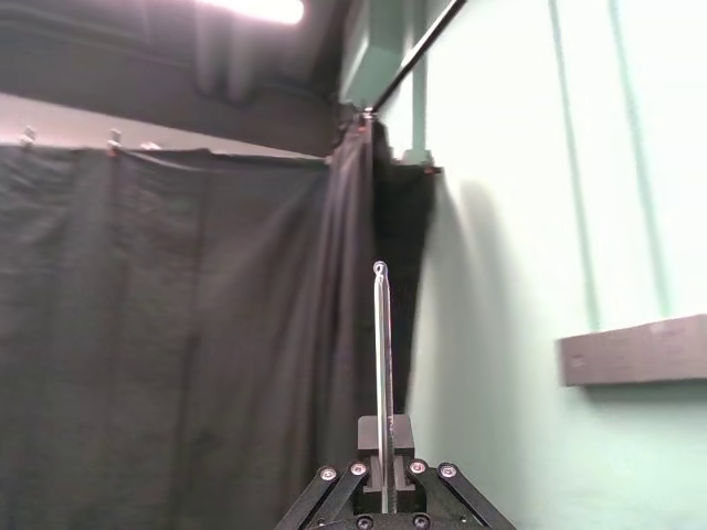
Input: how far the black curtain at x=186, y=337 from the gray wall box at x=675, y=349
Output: The black curtain at x=186, y=337 and the gray wall box at x=675, y=349 sit about 111.2 centimeters from each other.
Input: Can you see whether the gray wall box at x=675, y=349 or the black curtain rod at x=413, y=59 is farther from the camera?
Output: Of the gray wall box at x=675, y=349 and the black curtain rod at x=413, y=59, the more remote from the camera is the black curtain rod.
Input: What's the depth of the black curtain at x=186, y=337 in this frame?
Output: The distance between the lens and the black curtain at x=186, y=337 is 121.6 centimeters.
